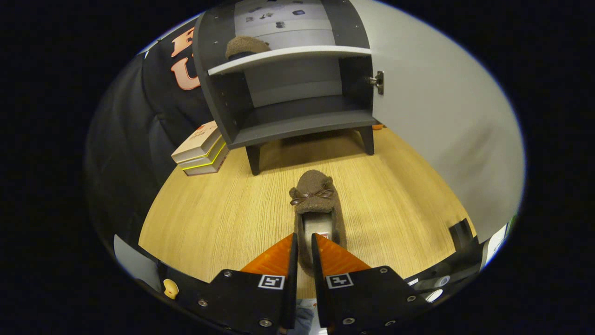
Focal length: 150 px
Please estimate how far the dark grey shoe cabinet at <288, 74> lies from the metal hinge at <377, 82>. Measure in cm. Return JSON. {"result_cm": 31.1}
Is the gap between the camera and the pale wood-grain counter at <223, 224> smaller than 20 centimetres? Return JSON. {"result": false}
The metal hinge at <377, 82> or the dark grey shoe cabinet at <288, 74>: which one is nearer the camera? Return JSON. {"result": "metal hinge"}
Depth reading at the spot at <369, 263>, in cm? Return JSON. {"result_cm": 18.7}
